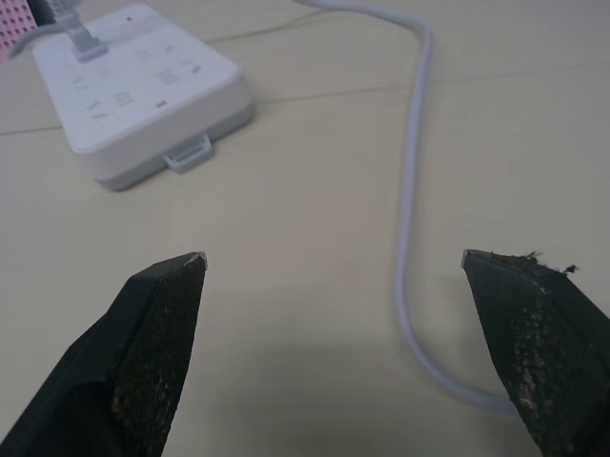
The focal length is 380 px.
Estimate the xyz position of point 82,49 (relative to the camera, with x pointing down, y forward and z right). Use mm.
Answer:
(-111, 228, -137)

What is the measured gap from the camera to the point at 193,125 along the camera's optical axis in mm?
187

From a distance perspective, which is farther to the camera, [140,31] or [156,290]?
[140,31]

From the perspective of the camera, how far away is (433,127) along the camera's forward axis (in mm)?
173

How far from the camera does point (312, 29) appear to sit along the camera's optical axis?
10.29 inches

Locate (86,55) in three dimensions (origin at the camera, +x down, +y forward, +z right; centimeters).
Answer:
(-10.6, 22.5, -13.3)

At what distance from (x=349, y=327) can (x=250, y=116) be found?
5.33 inches

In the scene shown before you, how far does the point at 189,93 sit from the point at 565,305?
0.174m

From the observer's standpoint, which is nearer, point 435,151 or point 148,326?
point 148,326

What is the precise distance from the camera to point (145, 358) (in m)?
0.065

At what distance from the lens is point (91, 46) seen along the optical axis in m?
0.230

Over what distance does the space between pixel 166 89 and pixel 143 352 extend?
6.22 inches

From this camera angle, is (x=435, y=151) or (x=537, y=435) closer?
(x=537, y=435)

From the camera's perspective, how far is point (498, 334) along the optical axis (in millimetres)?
83

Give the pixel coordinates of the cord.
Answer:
[405,232]

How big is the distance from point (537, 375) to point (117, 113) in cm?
19.4

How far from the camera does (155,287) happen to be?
7.3cm

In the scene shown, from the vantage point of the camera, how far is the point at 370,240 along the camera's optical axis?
13.7cm
